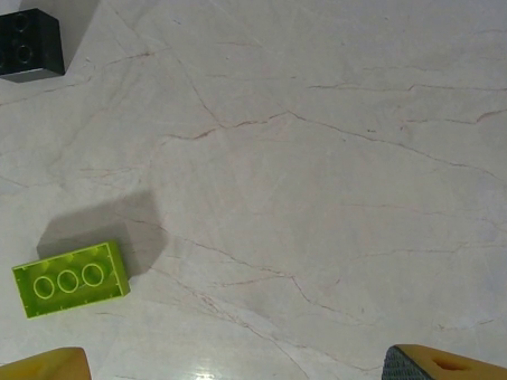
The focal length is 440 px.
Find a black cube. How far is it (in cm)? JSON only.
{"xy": [24, 44], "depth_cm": 22.5}
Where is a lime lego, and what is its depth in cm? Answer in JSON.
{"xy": [69, 281], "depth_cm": 25.0}
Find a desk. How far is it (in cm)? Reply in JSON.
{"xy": [347, 160], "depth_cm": 22.3}
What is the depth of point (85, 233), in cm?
25.5
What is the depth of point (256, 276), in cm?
23.8
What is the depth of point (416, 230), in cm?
22.0
